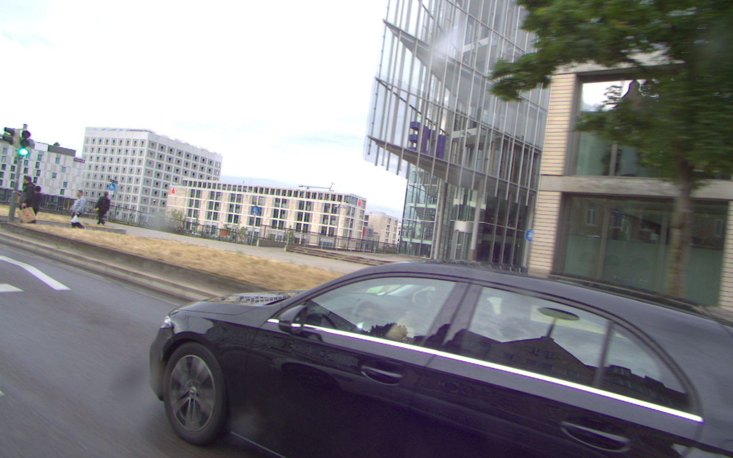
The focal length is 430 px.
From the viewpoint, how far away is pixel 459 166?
107ft

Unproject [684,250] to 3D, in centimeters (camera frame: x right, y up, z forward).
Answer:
(555, -36, 722)

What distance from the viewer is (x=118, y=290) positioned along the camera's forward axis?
750 centimetres

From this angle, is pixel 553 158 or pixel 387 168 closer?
pixel 553 158

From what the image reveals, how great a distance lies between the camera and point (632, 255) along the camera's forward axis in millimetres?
12317

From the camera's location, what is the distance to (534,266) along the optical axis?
13.4m

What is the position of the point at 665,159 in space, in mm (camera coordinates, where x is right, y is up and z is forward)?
(5829, 1297, 8092)

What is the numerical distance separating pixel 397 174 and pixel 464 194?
1050cm

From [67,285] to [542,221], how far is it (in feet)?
40.2

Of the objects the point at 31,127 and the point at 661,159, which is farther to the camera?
the point at 31,127

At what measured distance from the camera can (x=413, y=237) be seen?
45377mm

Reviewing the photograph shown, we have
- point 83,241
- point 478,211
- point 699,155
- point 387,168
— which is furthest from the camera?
point 478,211

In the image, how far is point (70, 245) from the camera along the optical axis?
10768 mm

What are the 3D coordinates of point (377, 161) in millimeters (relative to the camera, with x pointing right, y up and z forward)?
(796, 4351, 28745)

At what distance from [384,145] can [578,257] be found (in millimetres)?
17386

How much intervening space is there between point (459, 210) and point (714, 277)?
27.2 meters

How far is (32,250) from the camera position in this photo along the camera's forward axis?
10.7 m

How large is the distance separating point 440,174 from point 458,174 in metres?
1.54

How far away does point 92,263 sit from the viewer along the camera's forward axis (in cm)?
917

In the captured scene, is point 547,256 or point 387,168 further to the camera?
point 387,168

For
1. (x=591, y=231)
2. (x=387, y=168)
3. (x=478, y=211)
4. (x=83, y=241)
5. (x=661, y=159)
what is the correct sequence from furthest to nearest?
1. (x=478, y=211)
2. (x=387, y=168)
3. (x=591, y=231)
4. (x=83, y=241)
5. (x=661, y=159)

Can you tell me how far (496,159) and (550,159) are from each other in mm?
23034

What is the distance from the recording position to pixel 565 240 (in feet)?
43.7
